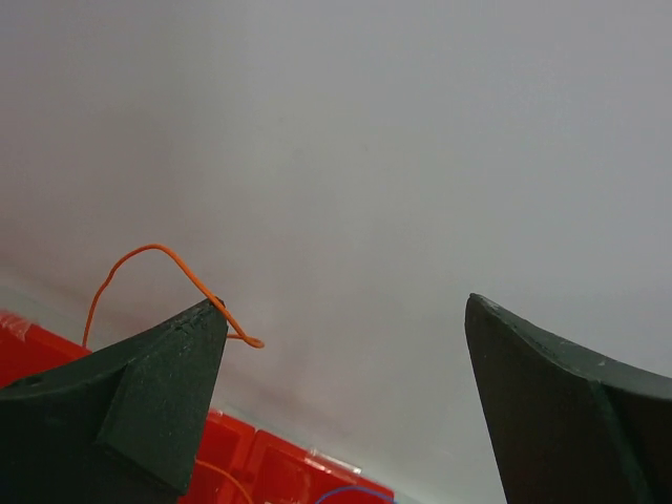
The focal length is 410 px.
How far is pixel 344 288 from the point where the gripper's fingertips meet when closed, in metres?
0.150

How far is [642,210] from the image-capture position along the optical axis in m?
0.232

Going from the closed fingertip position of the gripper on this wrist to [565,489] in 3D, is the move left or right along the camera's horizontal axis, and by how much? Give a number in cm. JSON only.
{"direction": "right", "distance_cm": 4.4}

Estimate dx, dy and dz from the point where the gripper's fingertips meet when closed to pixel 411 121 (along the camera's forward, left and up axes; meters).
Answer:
(0.079, -0.038, 0.092)

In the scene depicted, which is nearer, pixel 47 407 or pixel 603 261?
pixel 47 407

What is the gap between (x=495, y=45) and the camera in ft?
0.661

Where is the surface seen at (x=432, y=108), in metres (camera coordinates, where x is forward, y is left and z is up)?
(0.223, -0.049, 0.078)

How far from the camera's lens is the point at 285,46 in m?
0.219

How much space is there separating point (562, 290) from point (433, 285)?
0.084 m

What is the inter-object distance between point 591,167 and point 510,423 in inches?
6.93

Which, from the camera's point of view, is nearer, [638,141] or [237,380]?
[638,141]

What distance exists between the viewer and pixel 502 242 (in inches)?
10.15

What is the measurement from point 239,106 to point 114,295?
209 mm

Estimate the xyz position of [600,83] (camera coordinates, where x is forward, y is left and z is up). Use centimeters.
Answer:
(20.2, -12.9, 8.4)

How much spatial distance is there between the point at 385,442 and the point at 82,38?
1.275 ft

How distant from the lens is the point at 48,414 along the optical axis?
0.201 feet

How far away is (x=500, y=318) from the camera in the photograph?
0.381 ft

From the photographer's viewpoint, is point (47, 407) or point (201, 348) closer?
point (47, 407)

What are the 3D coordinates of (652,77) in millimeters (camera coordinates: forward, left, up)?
(197, -151, 85)

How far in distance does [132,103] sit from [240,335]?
0.627 ft

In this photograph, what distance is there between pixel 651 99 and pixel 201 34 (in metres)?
0.236

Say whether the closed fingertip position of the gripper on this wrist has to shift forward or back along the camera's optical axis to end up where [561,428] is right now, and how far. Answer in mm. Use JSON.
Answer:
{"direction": "back", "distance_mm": 68}

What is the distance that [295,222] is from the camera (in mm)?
277

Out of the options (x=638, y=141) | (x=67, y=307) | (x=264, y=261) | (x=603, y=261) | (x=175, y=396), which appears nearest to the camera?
(x=175, y=396)

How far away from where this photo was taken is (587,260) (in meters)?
0.254

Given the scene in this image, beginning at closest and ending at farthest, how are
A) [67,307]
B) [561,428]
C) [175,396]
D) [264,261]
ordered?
[561,428] < [175,396] < [264,261] < [67,307]

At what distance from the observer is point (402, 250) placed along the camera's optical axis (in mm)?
274
